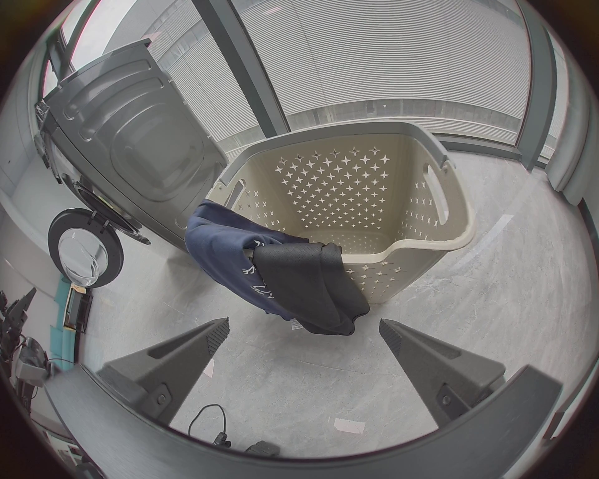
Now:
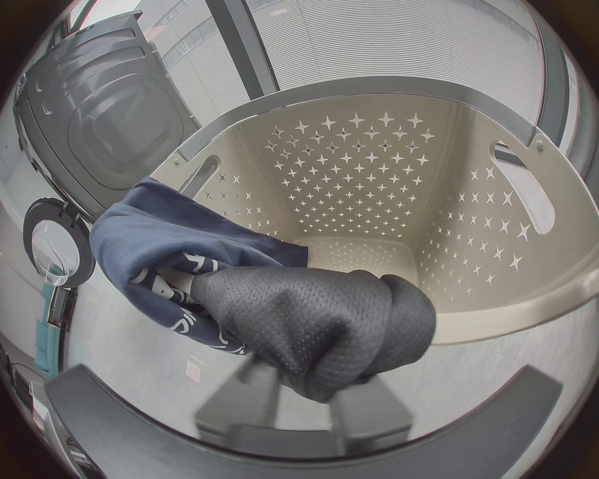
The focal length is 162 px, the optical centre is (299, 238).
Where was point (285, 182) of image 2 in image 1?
[290, 193]
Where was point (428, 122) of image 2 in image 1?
[384, 150]
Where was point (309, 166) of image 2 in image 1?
[306, 182]
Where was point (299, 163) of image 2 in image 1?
[299, 180]
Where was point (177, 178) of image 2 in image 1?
[221, 197]
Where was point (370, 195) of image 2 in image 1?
[351, 199]
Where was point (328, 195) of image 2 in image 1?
[321, 200]
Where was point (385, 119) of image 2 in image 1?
[354, 151]
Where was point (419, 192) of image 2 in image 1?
[386, 196]
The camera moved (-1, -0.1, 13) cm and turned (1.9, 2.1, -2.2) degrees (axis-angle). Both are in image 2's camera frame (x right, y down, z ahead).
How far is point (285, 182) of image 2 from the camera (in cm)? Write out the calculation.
Same point in image 1: (290, 193)
Lens distortion: small
Corrected for the turn = (290, 193) rotated by (-1.9, -2.1, 2.2) degrees = (286, 198)
Disparity in y = 198 - 182 = 16 px
Pixels from centre = 198 - 238 = -40 px
Depth = (focal length · move down - pixels from centre · move ahead) / disparity = (162 · (-0.1) - (-40) · 13) / 16 = (-16.2 - (-520)) / 16 = 503.8 / 16 = 31.5 cm
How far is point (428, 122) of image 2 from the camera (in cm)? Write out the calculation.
Same point in image 1: (384, 150)
Lens distortion: too large to triangulate
Depth ≈ 14.8 cm
